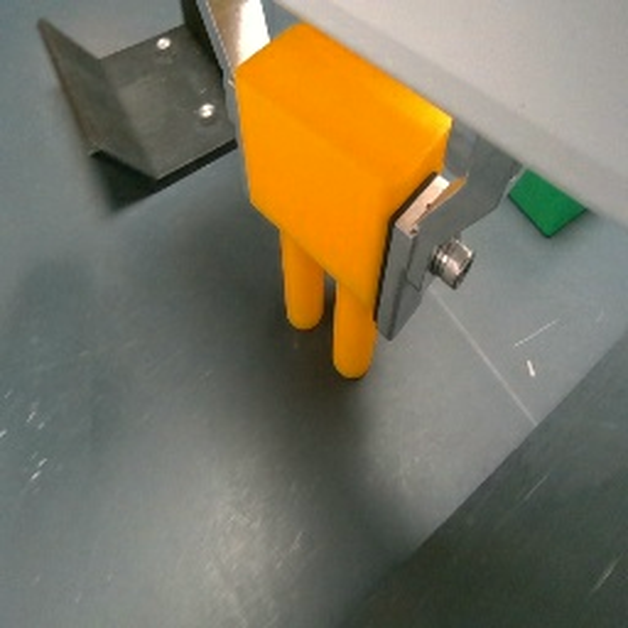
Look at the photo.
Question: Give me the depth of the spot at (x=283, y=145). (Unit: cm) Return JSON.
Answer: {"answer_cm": 13}

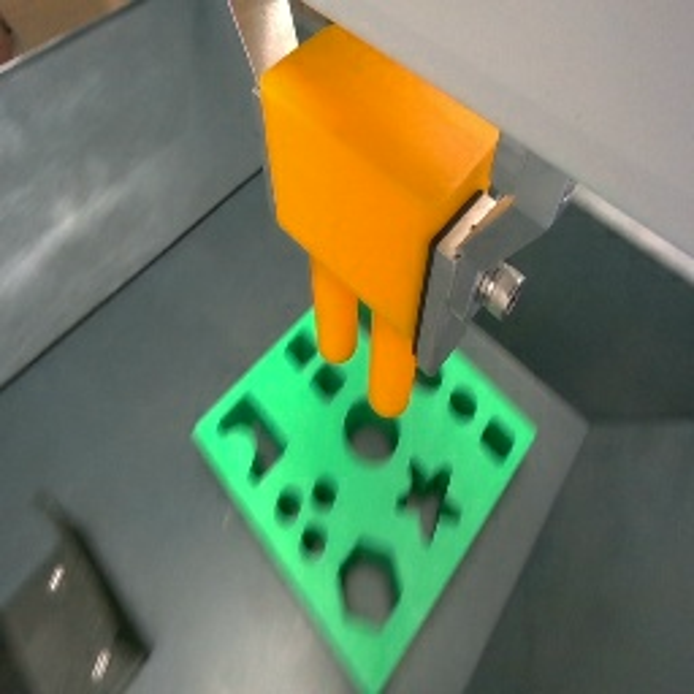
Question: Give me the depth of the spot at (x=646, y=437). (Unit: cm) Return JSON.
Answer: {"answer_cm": 40}

